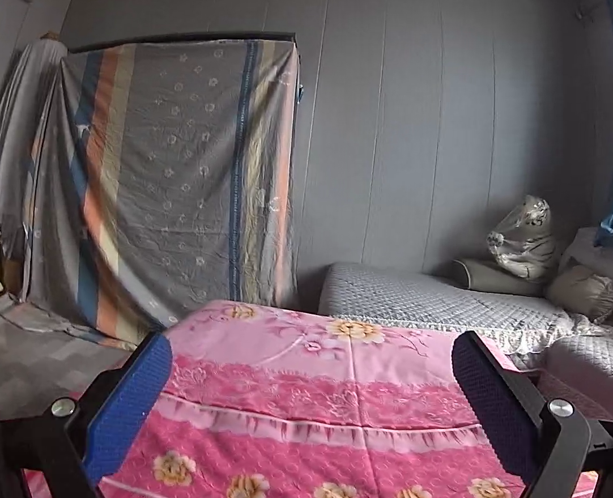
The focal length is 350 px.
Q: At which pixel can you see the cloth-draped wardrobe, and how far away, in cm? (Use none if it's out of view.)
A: (167,184), 161.6 centimetres
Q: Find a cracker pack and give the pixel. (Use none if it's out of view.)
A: none
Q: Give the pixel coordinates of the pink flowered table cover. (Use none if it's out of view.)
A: (314,411)
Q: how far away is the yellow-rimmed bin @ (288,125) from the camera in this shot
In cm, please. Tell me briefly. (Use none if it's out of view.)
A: none
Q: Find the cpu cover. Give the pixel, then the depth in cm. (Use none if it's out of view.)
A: none
